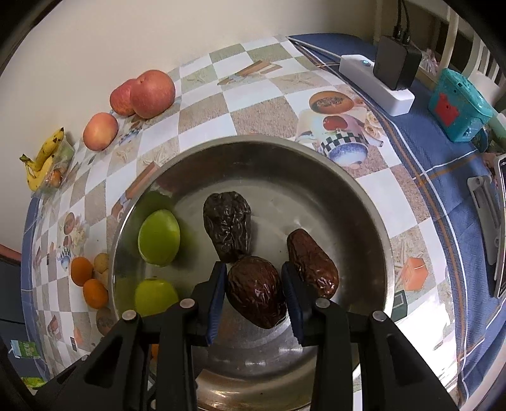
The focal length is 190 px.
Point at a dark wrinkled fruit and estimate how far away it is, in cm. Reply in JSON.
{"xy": [253, 289], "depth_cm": 10.2}
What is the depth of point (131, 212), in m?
0.160
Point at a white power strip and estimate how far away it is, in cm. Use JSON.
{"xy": [354, 66], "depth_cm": 17.5}
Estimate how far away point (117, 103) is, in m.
0.242
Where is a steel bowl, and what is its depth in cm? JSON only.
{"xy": [252, 367], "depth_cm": 12.5}
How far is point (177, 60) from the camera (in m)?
0.285
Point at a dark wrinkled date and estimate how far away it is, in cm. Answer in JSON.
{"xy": [227, 213], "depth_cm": 13.7}
